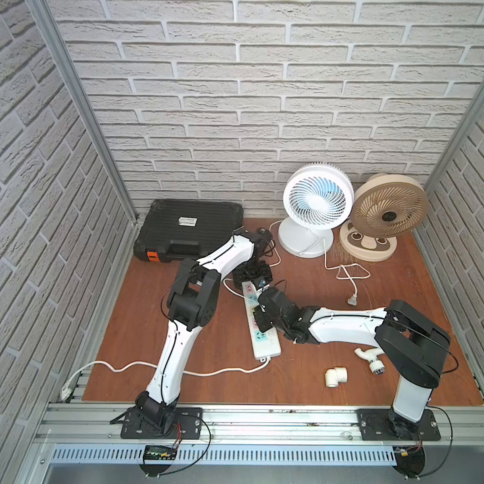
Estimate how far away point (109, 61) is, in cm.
81.7
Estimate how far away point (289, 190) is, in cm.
92.8
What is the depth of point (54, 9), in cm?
72.3
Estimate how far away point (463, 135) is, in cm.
94.4
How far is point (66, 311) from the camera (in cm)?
84.4
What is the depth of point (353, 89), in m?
0.87
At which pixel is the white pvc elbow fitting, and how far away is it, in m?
(334, 376), 0.809 m
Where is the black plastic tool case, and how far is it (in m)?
(172, 230), 1.099 m
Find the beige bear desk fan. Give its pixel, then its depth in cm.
(386, 207), 91.8 cm
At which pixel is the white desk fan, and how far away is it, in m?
(318, 197), 0.904 m
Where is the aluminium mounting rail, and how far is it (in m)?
(229, 425), 0.772 m
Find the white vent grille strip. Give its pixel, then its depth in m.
(187, 455), 0.718 m
